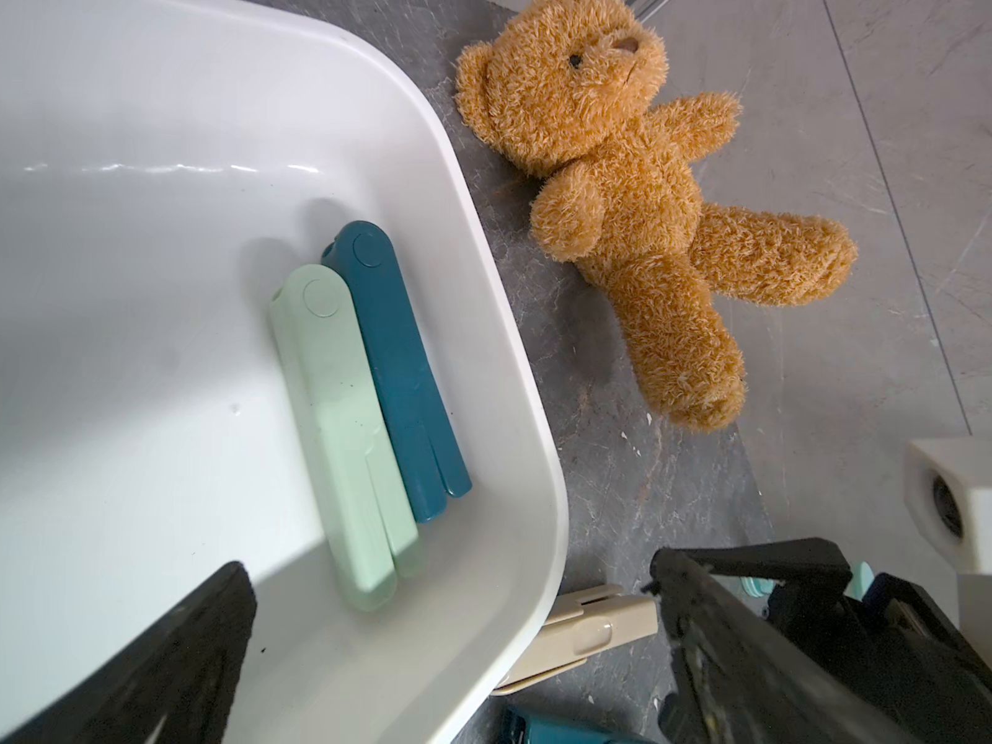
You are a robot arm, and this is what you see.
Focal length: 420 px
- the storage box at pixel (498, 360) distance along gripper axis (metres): 0.103
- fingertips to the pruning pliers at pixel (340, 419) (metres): 0.099
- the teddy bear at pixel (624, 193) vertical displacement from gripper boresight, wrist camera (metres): 0.051 up
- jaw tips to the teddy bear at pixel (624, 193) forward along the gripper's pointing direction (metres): 0.250
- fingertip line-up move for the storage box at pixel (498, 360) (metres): 0.018 to the right / 0.003 up
